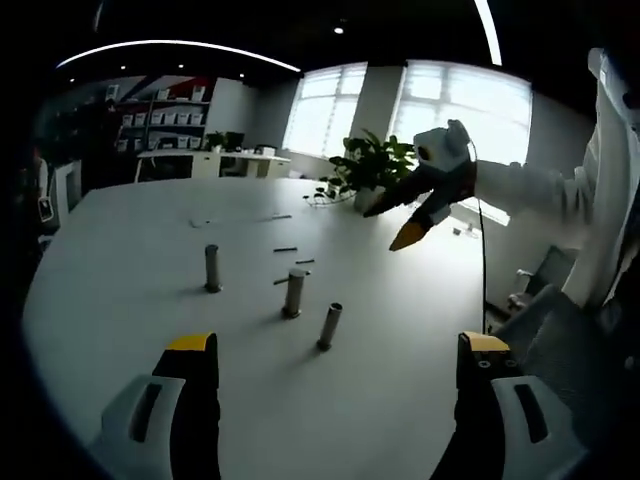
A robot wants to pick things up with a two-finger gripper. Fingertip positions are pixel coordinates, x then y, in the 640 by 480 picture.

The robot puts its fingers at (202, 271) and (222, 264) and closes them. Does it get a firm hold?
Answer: Yes

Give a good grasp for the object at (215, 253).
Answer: [[198, 268], [226, 267]]

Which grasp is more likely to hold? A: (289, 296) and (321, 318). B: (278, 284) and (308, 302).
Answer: B

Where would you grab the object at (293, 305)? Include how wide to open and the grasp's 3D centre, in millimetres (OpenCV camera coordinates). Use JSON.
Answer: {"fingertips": [[271, 299], [313, 285]], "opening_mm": 65, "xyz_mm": [-49, 60, 254]}

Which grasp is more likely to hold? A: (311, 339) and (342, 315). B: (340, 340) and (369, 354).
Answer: A

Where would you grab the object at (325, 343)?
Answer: [[313, 321], [345, 332]]

